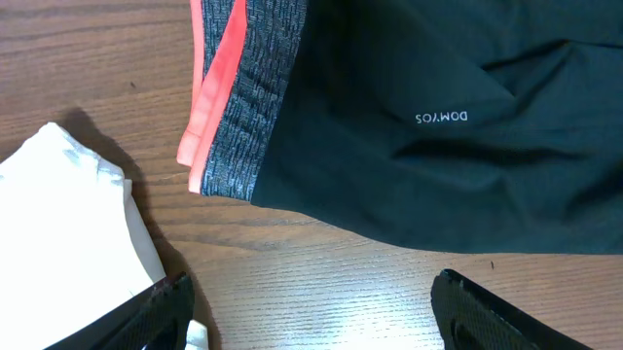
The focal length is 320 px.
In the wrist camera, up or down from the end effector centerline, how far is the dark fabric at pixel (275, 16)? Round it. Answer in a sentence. The gripper's vertical error to the dark fabric at pixel (275, 16), expressed in its own frame, is 8 centimeters up.
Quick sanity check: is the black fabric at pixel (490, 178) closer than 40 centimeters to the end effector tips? yes
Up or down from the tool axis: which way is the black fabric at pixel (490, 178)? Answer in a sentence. To aim directly at the black fabric at pixel (490, 178), the end effector must shift, in its own frame, down.
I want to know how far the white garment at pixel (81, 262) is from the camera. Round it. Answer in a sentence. Seen from the camera, the white garment at pixel (81, 262) lies at a depth of 22 centimeters.
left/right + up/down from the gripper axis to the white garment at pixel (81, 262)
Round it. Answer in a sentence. The sideways and vertical offset from the gripper's axis to the white garment at pixel (81, 262) is 16 centimeters to the left and 8 centimeters down.
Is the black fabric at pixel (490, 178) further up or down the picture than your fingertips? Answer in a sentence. In the picture, the black fabric at pixel (490, 178) appears further up.
